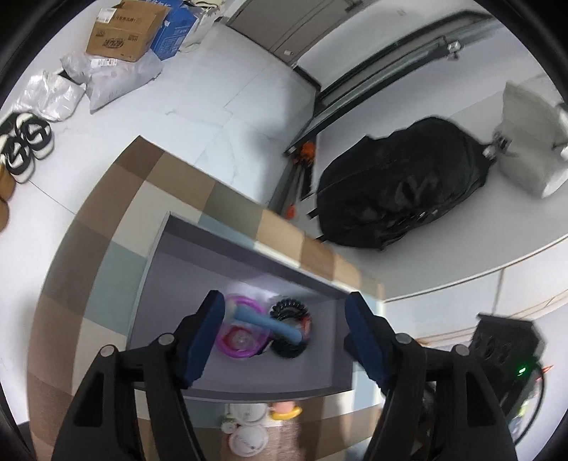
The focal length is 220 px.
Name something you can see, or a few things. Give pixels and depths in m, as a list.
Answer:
- checked table (117, 199): 0.139 m
- grey box (249, 255): 0.150 m

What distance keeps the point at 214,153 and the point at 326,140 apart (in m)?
0.650

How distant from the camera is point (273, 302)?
0.210 m

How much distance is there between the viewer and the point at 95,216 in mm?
123

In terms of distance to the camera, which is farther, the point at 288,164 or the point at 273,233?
the point at 288,164

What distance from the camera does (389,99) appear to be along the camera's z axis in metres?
0.804

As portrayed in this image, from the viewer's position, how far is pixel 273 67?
144.6 cm

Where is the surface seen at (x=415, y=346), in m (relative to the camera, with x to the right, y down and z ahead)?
(0.050, 0.040, 0.065)

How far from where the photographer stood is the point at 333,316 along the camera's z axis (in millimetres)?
212

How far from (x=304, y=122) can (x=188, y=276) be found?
1483 mm

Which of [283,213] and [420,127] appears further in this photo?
[283,213]

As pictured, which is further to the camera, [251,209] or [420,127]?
[420,127]

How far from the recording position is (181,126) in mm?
697

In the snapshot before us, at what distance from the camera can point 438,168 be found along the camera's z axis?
336mm

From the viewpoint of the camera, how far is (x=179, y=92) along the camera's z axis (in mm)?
728

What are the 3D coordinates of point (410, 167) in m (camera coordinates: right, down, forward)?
(0.265, -0.154, 0.383)

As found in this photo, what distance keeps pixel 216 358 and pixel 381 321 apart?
0.434 feet

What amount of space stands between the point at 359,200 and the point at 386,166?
4.13 inches
